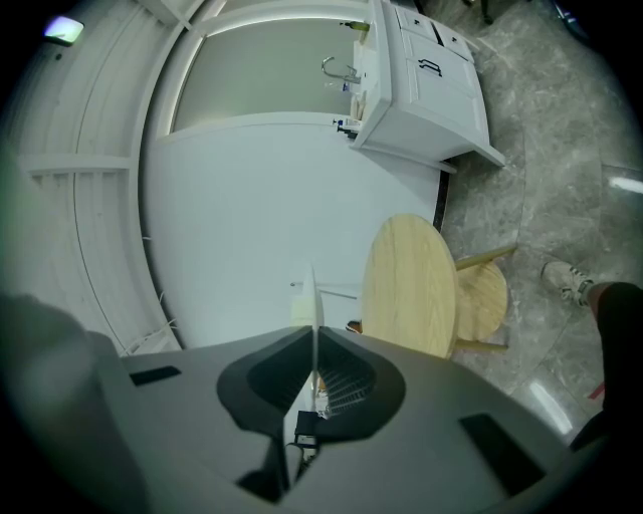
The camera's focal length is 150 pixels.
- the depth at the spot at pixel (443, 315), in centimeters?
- 22.0 cm
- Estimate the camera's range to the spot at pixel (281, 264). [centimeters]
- 109.2 cm
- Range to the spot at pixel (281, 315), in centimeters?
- 123.6 cm
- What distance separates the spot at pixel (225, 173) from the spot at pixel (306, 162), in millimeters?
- 580 mm
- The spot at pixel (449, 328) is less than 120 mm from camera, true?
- Nope
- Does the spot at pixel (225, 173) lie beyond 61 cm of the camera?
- Yep
